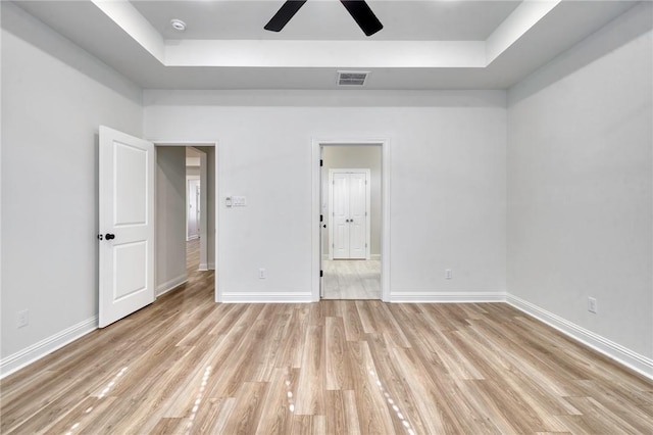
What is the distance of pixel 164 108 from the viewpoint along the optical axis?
3.53 metres

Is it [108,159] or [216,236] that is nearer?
[108,159]

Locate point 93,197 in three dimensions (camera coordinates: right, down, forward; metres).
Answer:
(-2.23, -0.19, 2.73)

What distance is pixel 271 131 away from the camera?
3539mm

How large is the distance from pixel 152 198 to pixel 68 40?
1608 mm

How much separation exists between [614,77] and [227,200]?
3818 millimetres

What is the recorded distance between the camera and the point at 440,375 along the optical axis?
1.96m

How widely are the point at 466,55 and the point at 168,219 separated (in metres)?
4.20

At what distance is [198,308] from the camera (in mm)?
3297

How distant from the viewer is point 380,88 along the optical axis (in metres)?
3.48

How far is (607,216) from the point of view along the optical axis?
2295 millimetres

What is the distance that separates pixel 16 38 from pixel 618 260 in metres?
4.78

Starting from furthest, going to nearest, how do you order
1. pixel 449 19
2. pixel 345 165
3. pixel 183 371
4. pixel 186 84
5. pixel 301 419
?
pixel 345 165, pixel 186 84, pixel 449 19, pixel 183 371, pixel 301 419

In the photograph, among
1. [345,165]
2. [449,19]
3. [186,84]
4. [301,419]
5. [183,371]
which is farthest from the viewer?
[345,165]

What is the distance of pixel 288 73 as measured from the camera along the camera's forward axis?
3.09 meters

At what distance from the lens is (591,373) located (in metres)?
2.00

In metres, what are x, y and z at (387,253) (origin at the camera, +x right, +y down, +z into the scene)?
(0.76, 0.45, 3.57)

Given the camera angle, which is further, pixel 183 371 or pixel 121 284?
pixel 121 284

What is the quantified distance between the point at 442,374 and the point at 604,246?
67.7 inches

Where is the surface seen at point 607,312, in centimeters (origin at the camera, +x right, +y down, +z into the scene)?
(225, 76, 229)

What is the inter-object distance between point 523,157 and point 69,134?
454cm

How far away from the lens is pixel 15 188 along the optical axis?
205 centimetres

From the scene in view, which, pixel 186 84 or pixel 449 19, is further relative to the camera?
pixel 186 84
